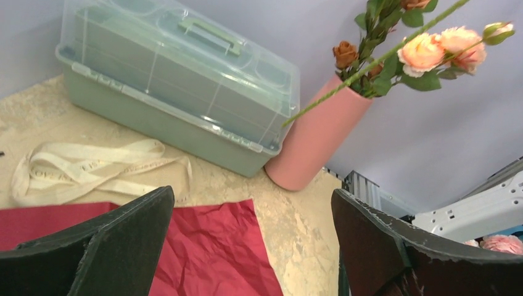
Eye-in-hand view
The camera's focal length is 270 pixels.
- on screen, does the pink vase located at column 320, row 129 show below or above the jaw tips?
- Above.
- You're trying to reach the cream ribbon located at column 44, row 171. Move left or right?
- Left.
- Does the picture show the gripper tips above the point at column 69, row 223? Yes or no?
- Yes.
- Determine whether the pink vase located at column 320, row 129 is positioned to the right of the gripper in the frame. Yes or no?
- Yes.
